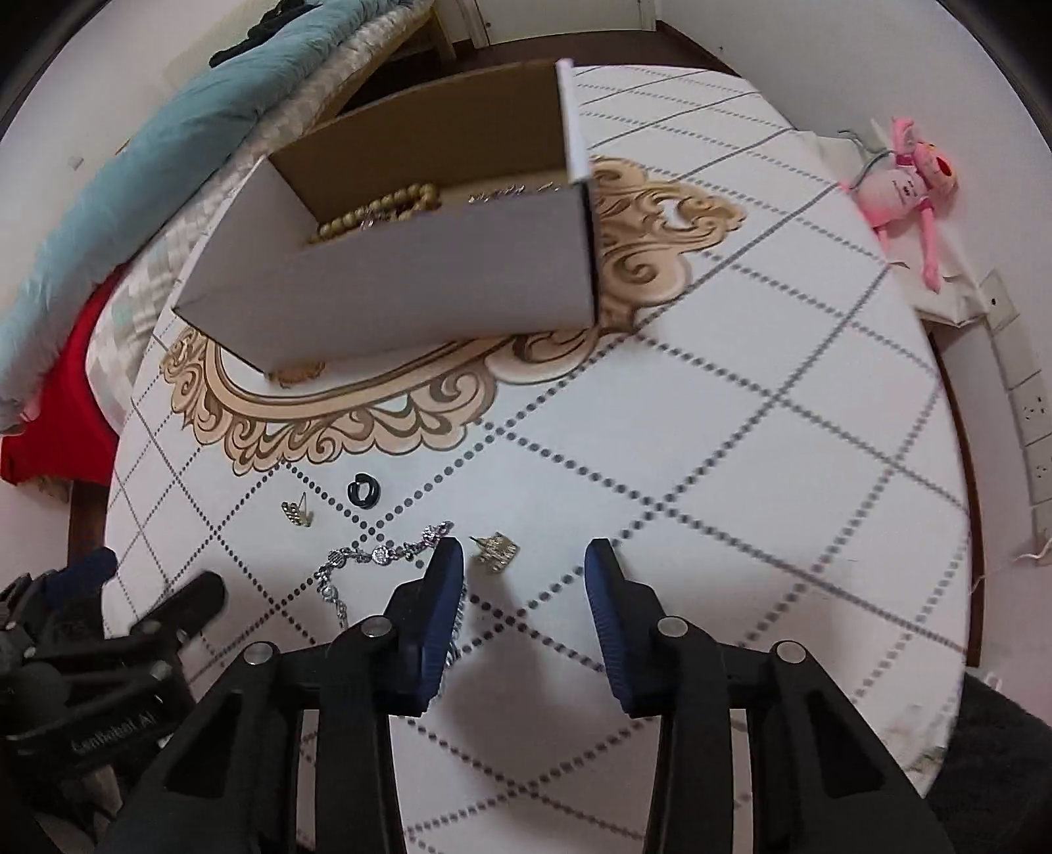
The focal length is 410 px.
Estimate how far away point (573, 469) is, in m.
0.140
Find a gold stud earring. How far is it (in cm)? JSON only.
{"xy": [298, 513], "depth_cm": 15.8}
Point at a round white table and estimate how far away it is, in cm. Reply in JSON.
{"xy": [757, 368], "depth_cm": 13.7}
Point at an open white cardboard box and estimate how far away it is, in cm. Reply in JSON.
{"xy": [421, 276], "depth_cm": 12.5}
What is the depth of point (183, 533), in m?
0.172
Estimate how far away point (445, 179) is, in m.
0.196
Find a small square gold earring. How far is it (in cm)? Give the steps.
Pixel: (497, 552)
Opposite edges: (475, 537), (509, 563)
Span in the image = √((509 - 475)² + (563 - 537)²) = 43 px
True span ≈ 1.5 cm
Distance from the camera = focal length × true span / span in the image = 410 × 1.5 / 43 = 14.3 cm
